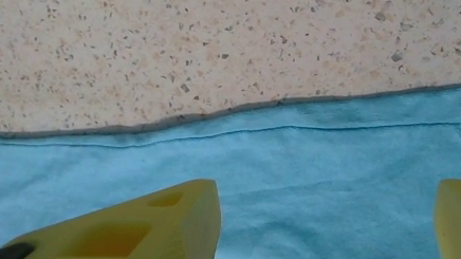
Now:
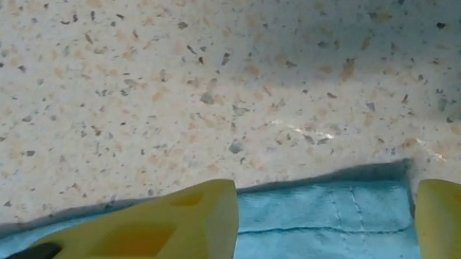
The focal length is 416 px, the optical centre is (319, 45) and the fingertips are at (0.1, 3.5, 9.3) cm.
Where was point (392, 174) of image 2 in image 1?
out of view
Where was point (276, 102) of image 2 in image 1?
[436, 20]
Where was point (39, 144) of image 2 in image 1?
[234, 49]
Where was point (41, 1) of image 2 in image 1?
out of view
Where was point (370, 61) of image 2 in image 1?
out of view
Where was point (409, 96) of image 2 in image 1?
out of view
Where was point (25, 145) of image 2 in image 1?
[223, 49]
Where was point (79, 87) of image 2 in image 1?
[277, 4]
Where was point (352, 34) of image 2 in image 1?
out of view
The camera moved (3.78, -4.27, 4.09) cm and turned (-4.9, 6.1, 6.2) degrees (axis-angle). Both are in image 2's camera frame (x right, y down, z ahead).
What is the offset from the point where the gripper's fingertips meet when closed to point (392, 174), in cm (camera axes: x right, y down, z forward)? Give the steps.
Same point in image 1: out of view, so can't triangulate
Estimated depth ≈ 11.6 cm
Right of the camera = (x - centre x) × depth / focal length = (392 - 319) × 11.6 / 416 = 2.0 cm
Down from the camera = (y - centre y) × depth / focal length = (174 - 45) × 11.6 / 416 = 3.6 cm
From the fingertips = (right, down, depth) - fingertips = (2.0, 3.6, 11.6) - (0.1, 3.5, 9.3) = (1.9, 0.1, 2.3) cm
Between the fingers? no
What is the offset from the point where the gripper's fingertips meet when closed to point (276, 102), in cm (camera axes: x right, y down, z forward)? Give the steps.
Same point in image 1: (436, 20)
Lens distortion: small
With the camera's turn undone = (436, 20) rotated by (4.9, -6.1, -6.2) degrees = (385, -25)
Parallax in y = -25 - 102 = -127 px
Pixels from centre = -25 - 45 = -70 px
Depth = (focal length × move down - pixels from centre × move ahead) / parallax = (416 × (-4.27) - (-70) × 4.09) / (-127) = (-1776.32 - (-286.3)) / (-127) = -1490.02 / (-127) = 11.7 cm
Right of the camera = (x - centre x) × depth / focal length = (276 - 319) × 11.7 / 416 = -1.2 cm
Down from the camera = (y - centre y) × depth / focal length = (102 - 45) × 11.7 / 416 = 1.6 cm
From the fingertips = (right, down, depth) - fingertips = (-1.2, 1.6, 11.7) - (0.1, 3.5, 9.3) = (-1.3, -1.9, 2.4) cm
Between the fingers? no
